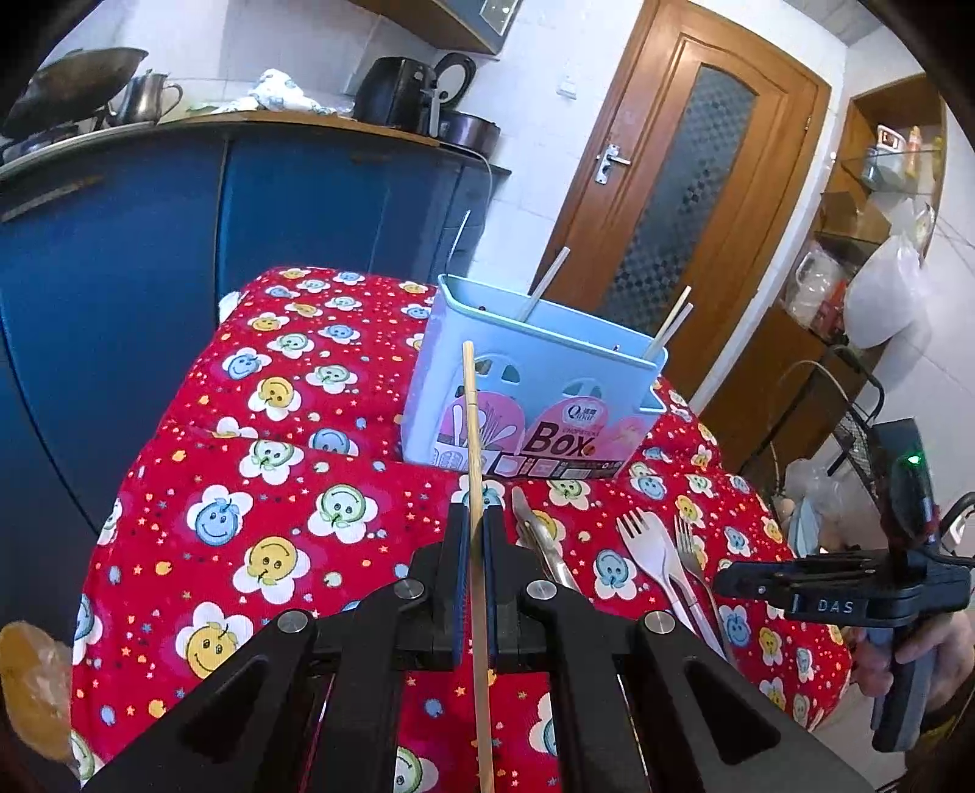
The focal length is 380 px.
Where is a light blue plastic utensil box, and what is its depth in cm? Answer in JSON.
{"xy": [537, 403], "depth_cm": 22.6}
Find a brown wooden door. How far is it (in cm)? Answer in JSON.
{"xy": [688, 202], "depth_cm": 111.7}
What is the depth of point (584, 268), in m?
1.403
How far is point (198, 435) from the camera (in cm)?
19.0
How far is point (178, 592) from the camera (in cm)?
12.3
